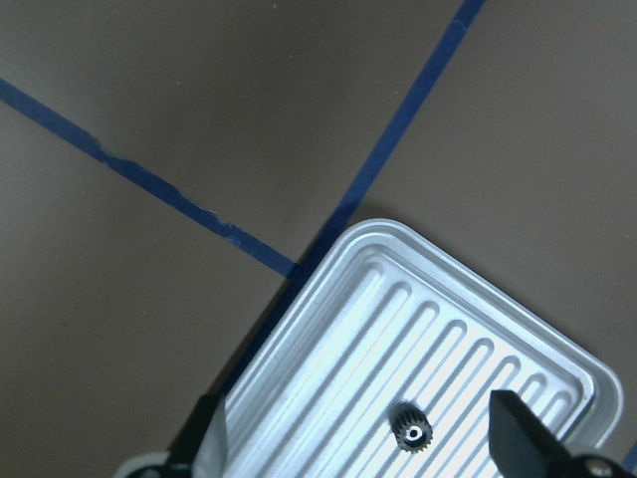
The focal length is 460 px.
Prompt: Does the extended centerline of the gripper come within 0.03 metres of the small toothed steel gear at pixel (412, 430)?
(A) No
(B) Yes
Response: A

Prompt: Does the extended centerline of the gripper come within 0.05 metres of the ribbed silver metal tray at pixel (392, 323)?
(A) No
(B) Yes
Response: B

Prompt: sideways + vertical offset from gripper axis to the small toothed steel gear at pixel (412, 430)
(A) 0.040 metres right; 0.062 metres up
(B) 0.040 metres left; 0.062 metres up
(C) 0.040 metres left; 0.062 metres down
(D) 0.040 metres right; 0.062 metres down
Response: D

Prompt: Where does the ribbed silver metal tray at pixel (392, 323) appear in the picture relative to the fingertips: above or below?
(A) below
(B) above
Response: B

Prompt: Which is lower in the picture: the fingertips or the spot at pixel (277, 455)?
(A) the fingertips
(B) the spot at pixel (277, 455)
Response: B

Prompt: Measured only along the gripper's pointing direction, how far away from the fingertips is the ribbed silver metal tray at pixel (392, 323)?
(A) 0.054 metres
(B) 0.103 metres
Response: B

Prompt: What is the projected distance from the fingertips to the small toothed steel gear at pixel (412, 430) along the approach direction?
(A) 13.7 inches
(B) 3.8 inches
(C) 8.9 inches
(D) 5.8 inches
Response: B

